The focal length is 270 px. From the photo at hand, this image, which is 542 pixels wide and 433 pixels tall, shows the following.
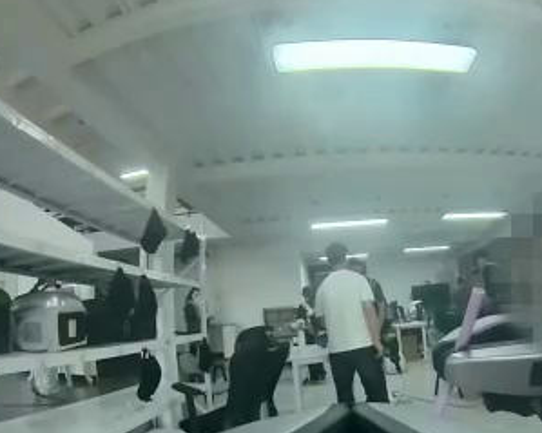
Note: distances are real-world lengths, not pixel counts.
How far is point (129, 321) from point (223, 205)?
292.6cm

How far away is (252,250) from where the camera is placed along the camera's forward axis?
230.97 inches

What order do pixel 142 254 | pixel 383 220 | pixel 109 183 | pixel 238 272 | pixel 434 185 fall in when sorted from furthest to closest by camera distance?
pixel 238 272 > pixel 383 220 > pixel 434 185 > pixel 142 254 > pixel 109 183

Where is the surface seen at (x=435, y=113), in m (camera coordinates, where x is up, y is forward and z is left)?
(1.086, 2.356, -1.539)

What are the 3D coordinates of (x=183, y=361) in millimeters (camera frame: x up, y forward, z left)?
(-1439, 2592, 957)

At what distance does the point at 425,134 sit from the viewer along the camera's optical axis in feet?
8.848

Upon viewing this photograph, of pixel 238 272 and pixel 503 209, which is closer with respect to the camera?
pixel 503 209

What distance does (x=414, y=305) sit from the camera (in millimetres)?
4693

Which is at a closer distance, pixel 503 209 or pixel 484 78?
pixel 484 78

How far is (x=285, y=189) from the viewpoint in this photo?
3.955m

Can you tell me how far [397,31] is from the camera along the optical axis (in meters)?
1.645

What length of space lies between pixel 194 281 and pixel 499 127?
3.454 meters

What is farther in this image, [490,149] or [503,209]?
[503,209]

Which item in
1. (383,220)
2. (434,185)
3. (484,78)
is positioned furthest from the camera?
(383,220)

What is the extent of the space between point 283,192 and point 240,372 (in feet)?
9.675

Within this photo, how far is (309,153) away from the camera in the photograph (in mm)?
3214

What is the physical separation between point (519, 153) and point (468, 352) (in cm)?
411.5

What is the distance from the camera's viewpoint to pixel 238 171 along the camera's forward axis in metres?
3.382

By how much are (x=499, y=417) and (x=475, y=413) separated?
24.8cm

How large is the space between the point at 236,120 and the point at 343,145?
3.905 ft

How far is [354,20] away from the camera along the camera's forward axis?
5.359 ft

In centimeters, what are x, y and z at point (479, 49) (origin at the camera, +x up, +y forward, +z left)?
(136.3, 159.8, -145.3)

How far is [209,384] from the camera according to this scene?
80.51 inches
